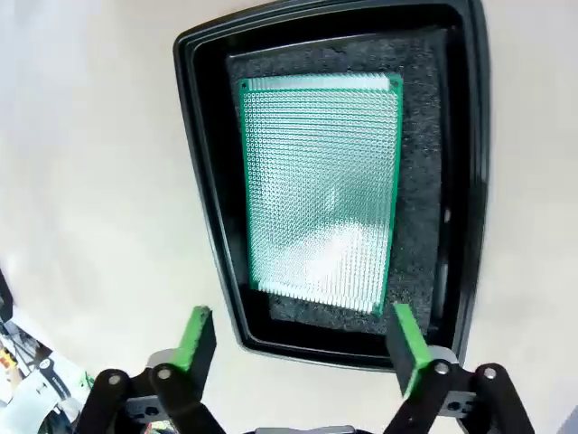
- camera depth of the shallow black tray @ (203, 173): 16.2 centimeters.
- closer to viewer the surface at (554, 199) vs the surface at (536, 412): The surface at (554, 199).
- distance from camera to the PCB @ (321, 190): 16.1 centimeters.
- distance from the surface at (42, 237) to the PCB @ (321, 190): 34.9 centimeters.
- viewer distance to the surface at (42, 237): 31.1 centimeters.
- depth reading for the surface at (328, 202): 16.2 centimeters.
- the surface at (281, 112) camera depth: 15.4 centimeters.
- sensor-to-surface at (561, 168) distance: 11.9 centimeters.
